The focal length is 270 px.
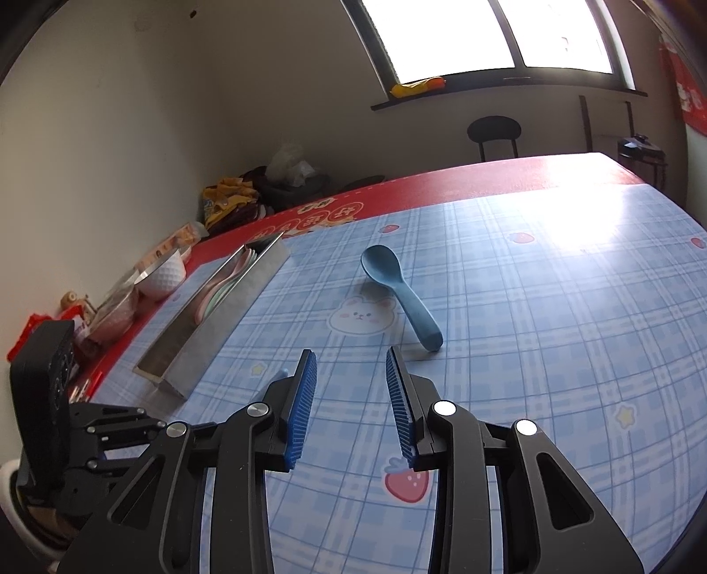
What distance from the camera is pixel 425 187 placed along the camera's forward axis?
461 mm

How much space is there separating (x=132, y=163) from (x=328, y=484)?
1216 mm

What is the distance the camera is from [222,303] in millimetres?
288

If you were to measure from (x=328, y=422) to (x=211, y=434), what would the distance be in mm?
108

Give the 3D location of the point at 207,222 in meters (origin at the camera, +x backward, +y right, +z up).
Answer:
(-0.917, -0.537, 0.269)

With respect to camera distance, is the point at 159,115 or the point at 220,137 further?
the point at 220,137

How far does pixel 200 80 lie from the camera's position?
0.991m

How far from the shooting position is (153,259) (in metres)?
0.741

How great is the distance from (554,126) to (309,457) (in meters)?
1.457

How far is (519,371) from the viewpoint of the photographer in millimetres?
142

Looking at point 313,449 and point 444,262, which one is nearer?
point 313,449

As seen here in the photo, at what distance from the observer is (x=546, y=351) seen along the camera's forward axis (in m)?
0.142

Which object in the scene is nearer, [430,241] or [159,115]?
[430,241]

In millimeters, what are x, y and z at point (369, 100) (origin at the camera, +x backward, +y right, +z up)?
(-1023, 95, 882)

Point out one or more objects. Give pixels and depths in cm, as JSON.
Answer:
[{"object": "white bowl", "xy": [161, 274], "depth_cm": 51.0}, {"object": "tray", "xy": [230, 318], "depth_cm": 30.1}]

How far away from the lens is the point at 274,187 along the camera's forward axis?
1104mm

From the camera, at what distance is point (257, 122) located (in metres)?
1.201

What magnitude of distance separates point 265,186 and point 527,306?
114.9 cm
